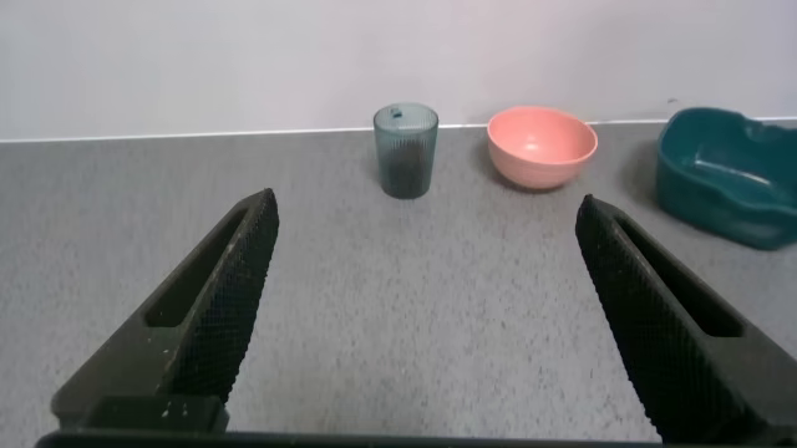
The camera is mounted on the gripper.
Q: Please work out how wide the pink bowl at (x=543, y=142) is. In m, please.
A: 0.141 m
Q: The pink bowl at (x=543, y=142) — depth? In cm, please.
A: 60.8 cm
